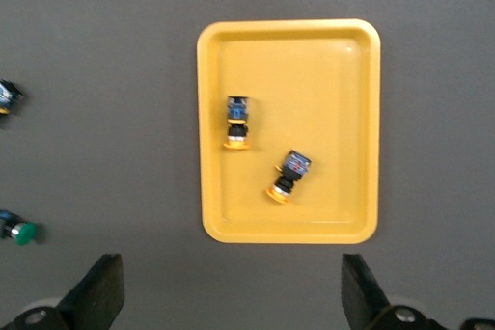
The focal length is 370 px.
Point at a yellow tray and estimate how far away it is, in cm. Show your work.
Location: (308, 73)
Edges: (288, 21), (288, 242)
Size in the image = 242 − 21 = 221 px
Physical size ≈ 33.2 cm
Distance = focal length × physical size ÷ size in the image = 370 × 33.2 ÷ 221 = 55.6 cm
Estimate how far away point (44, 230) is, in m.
0.636
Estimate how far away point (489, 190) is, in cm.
56.7
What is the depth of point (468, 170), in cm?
56.6
